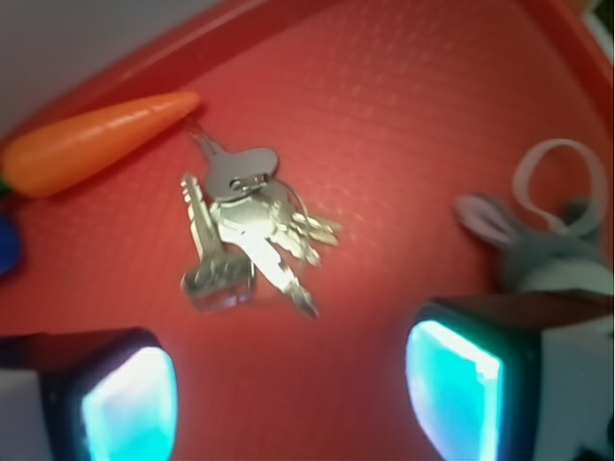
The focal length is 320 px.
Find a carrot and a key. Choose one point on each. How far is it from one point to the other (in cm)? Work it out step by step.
Carrot: pixel (61, 154), depth ≈ 12.7 cm
Key: pixel (221, 282), depth ≈ 13.0 cm
Gap across the image ≈ 8.7 cm
Depth gap = 13.0 − 12.7 = 0.3 cm
Distance = √(gap across the image² + depth gap²) = √(8.7² + 0.3²) = 8.7 cm
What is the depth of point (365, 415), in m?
0.121
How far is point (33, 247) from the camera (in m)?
0.146
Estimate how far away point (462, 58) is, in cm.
13.0
